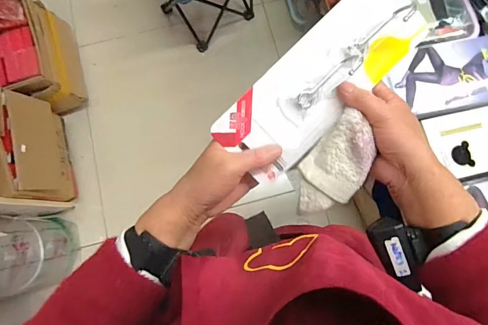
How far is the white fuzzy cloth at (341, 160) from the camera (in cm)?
33.5
